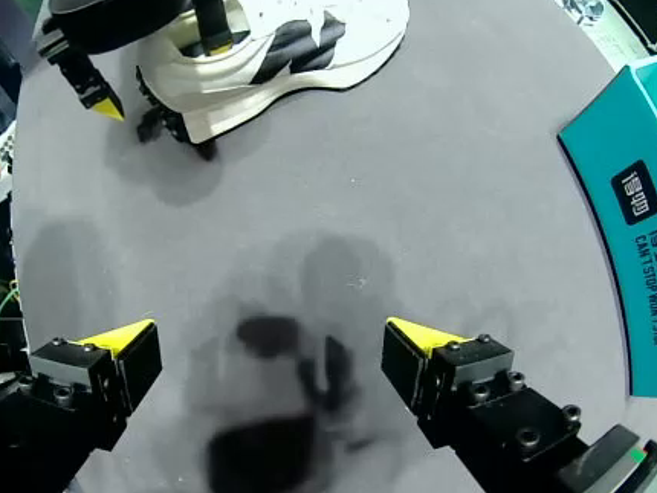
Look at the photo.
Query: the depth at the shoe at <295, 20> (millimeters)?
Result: 208
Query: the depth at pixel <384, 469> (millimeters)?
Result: 222
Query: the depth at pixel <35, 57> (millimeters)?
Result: 281
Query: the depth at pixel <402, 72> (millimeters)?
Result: 304
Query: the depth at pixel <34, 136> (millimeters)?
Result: 255
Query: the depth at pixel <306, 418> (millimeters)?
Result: 228
